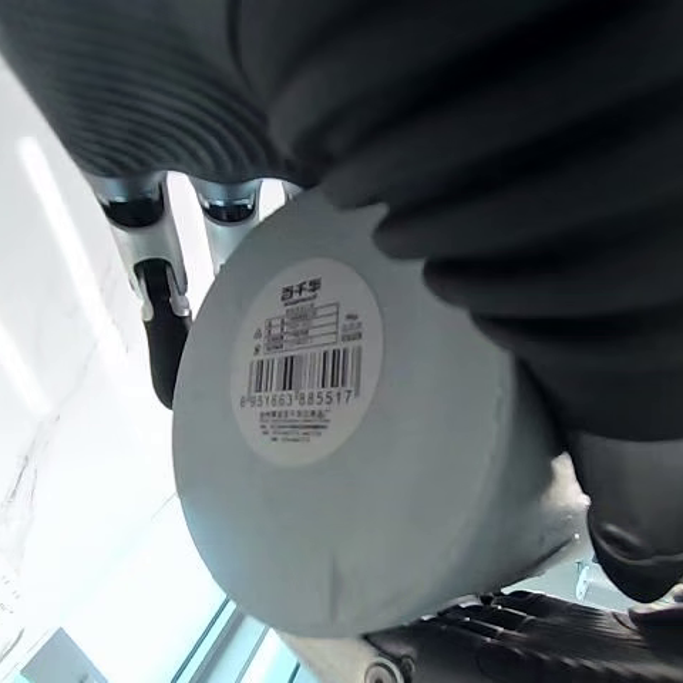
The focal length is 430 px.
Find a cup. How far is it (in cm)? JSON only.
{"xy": [448, 484], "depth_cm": 7.4}
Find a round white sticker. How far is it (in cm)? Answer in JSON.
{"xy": [309, 363], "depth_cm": 9.7}
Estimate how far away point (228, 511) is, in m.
0.106
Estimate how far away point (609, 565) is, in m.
0.097
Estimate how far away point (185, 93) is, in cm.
7.0
